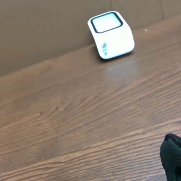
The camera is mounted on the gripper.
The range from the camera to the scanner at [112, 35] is 47.3 centimeters.
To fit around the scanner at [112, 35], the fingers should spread 9.2 centimeters.
